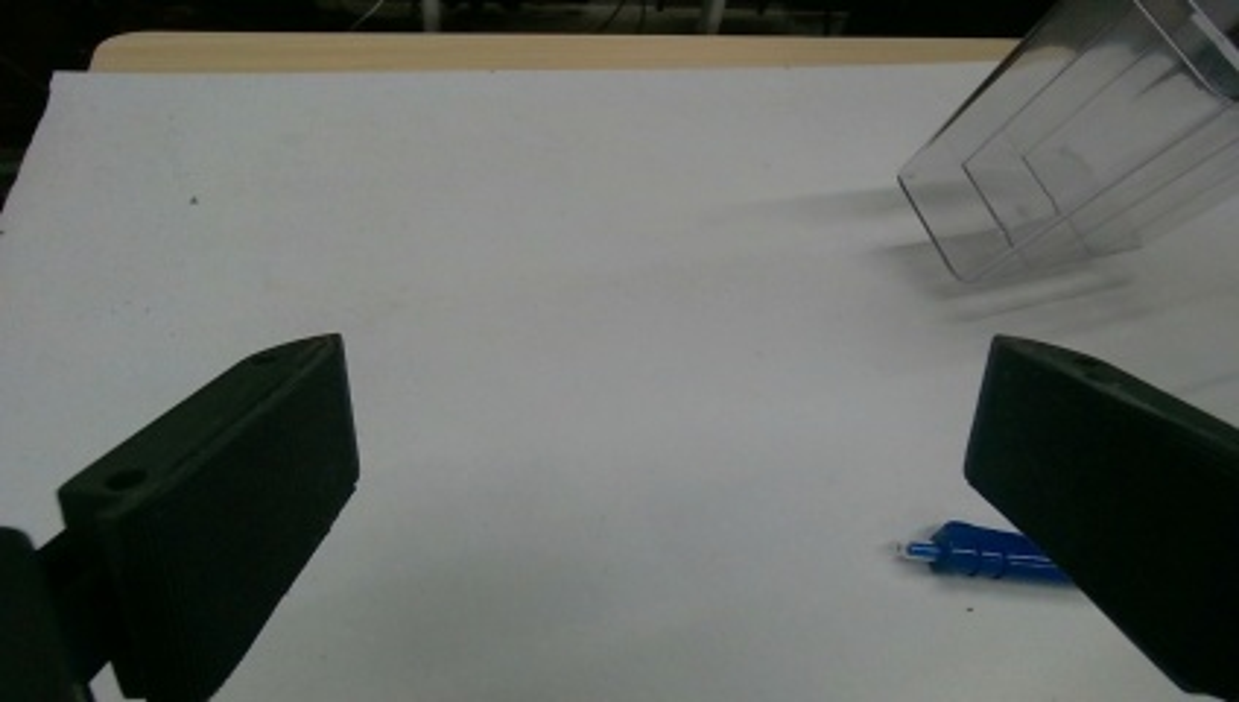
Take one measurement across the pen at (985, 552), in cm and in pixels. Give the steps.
Real span ≈ 1.4 cm
Edge pixels: (983, 574), (988, 528)
Span in the image = √((988 - 983)² + (574 - 528)²) = 46 px
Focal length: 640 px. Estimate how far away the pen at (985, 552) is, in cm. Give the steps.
Depth = focal length × real span / span in the image = 640 × 1.4 / 46 = 19.5 cm
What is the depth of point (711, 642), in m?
0.17
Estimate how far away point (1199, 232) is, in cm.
36.0
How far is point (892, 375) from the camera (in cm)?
24.4
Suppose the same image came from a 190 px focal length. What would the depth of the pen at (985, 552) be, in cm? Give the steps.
Depth = focal length × real span / span in the image = 190 × 1.4 / 46 = 5.8 cm
